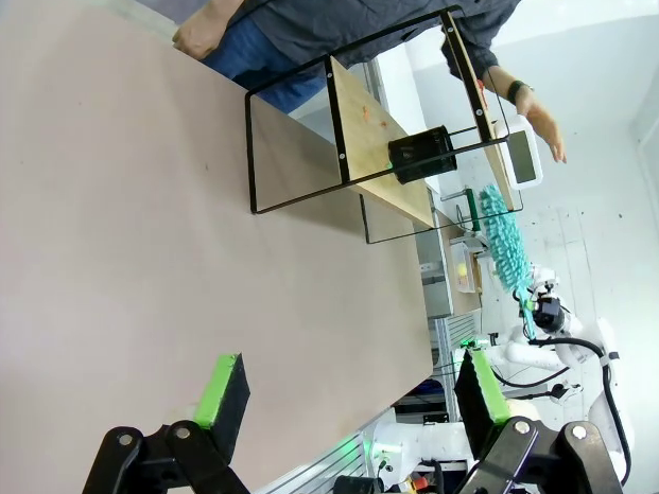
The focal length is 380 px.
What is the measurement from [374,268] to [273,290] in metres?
0.383

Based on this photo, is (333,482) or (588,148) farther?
(588,148)

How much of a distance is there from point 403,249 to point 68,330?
0.944 metres

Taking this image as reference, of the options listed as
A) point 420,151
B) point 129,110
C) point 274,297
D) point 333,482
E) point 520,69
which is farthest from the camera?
point 520,69

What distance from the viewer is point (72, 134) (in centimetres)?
31.4

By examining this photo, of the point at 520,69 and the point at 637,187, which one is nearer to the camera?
the point at 520,69

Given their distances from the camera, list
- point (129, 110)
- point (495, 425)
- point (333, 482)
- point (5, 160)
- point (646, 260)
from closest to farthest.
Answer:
point (495, 425) < point (5, 160) < point (129, 110) < point (333, 482) < point (646, 260)

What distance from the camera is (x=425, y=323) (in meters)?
1.150

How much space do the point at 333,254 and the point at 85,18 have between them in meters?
0.576

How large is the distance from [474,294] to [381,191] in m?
2.106

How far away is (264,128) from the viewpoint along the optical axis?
0.620m

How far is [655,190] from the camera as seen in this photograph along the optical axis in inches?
101.72

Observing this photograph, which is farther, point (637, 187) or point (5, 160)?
point (637, 187)

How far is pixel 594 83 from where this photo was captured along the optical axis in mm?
2368

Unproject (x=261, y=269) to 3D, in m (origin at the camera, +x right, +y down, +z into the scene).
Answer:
(-0.097, 0.032, 0.542)

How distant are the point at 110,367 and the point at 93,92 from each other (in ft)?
0.941

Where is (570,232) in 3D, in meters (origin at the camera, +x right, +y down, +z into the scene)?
(2.214, -0.136, 3.059)

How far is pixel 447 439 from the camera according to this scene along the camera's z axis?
2.960 feet

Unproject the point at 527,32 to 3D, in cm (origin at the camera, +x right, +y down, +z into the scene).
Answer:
(126.3, -137.2, 195.3)

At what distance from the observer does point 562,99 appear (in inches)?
104.18

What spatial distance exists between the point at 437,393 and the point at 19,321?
2.280 m

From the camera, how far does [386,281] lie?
37.11 inches

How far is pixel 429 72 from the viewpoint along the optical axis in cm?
240.0
